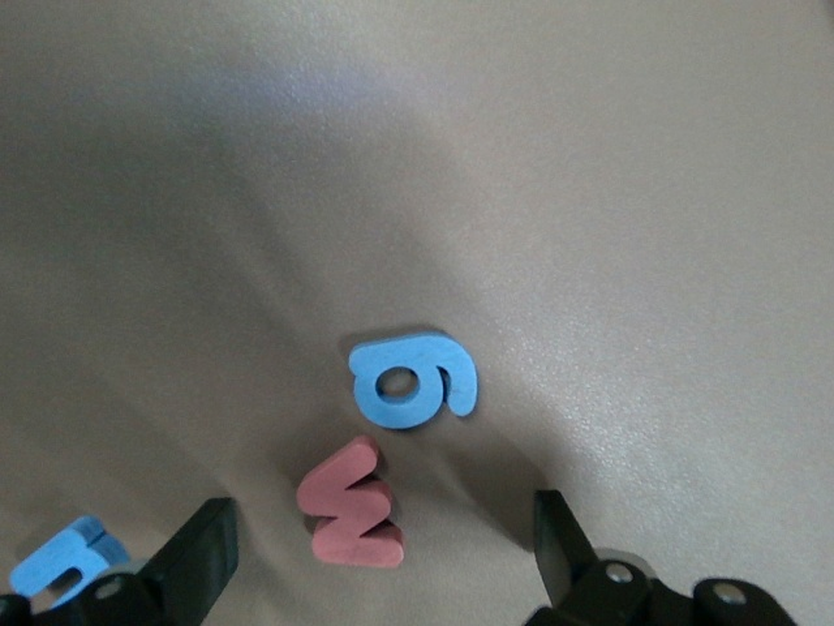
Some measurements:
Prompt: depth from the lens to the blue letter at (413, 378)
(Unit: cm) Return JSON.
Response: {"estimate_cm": 14.1}

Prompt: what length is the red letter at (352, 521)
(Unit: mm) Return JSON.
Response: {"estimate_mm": 32}

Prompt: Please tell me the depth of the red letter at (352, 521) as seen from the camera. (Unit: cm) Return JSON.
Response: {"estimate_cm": 13.7}

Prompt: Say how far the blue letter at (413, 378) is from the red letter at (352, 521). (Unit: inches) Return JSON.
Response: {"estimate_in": 1.7}

